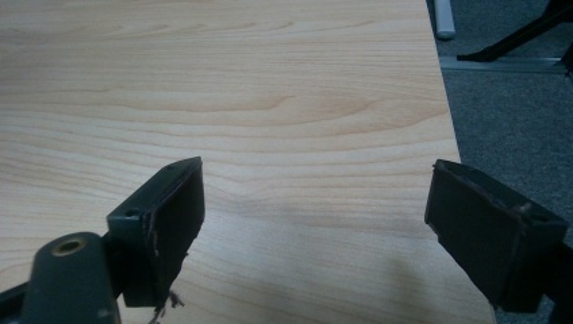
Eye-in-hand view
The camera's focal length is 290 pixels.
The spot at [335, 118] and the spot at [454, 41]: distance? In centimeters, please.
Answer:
137 cm.
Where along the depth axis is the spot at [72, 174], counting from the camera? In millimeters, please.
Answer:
163 mm.
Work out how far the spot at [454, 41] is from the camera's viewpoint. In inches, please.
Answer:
49 in.
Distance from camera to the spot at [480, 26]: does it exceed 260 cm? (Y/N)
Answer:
N.
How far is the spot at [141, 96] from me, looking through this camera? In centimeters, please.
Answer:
20 cm.
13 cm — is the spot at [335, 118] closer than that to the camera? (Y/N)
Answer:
N.
